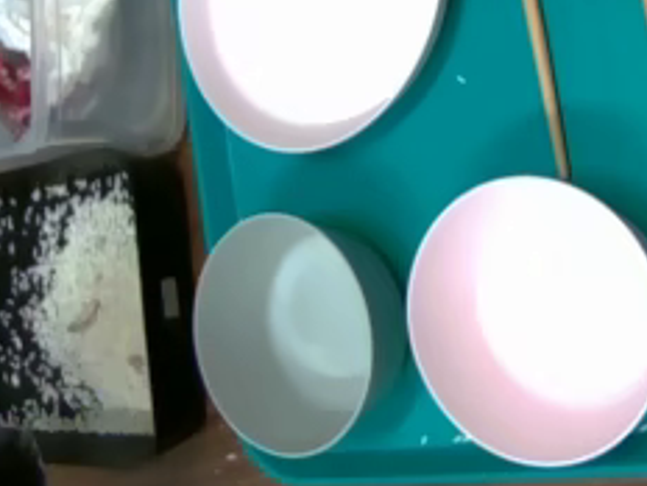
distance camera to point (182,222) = 0.57 m
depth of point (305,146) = 0.48 m
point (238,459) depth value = 0.56 m
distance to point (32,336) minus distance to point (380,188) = 0.21 m
